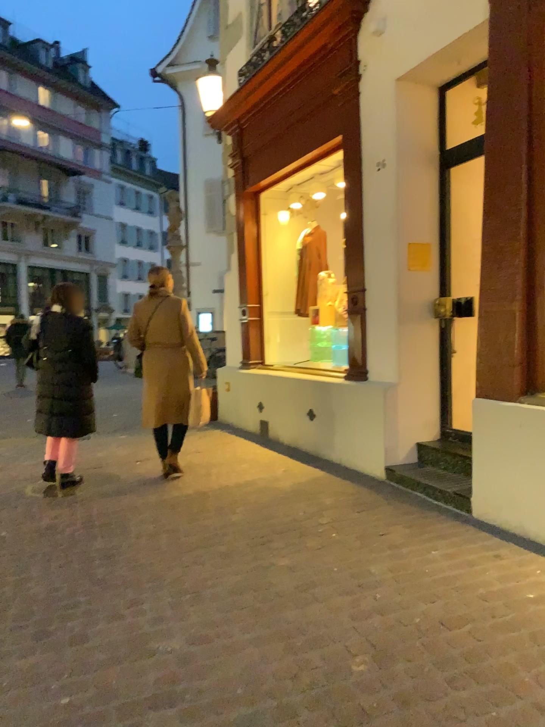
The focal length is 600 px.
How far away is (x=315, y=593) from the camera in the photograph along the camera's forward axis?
265 centimetres

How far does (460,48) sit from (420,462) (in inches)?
110

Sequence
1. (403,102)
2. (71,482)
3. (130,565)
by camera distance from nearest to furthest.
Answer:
(130,565) < (403,102) < (71,482)

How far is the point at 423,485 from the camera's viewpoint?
4055mm

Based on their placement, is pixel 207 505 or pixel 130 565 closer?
pixel 130 565

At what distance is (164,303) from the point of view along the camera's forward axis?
480cm

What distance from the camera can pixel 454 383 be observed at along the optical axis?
4.62m

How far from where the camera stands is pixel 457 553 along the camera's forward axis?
9.79ft

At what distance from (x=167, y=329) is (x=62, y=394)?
956 mm

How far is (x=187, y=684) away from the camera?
2.06m

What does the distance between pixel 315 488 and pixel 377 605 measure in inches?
70.3

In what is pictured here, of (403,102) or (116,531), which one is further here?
(403,102)

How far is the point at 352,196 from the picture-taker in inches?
196

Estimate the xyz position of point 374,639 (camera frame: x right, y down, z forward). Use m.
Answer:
(0.39, 1.06, 2.26)

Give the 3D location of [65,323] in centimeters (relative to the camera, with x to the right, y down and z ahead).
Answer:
(-159, -24, 464)

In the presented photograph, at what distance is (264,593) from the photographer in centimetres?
268

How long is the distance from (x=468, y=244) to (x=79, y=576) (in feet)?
11.6

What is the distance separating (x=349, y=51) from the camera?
16.3ft

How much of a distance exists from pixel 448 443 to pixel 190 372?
206 cm

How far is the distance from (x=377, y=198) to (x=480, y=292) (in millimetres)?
1511

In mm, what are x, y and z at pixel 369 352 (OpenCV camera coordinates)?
(781, -27, 4820)

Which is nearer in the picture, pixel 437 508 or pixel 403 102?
pixel 437 508

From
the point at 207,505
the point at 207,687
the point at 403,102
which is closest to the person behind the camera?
the point at 207,687
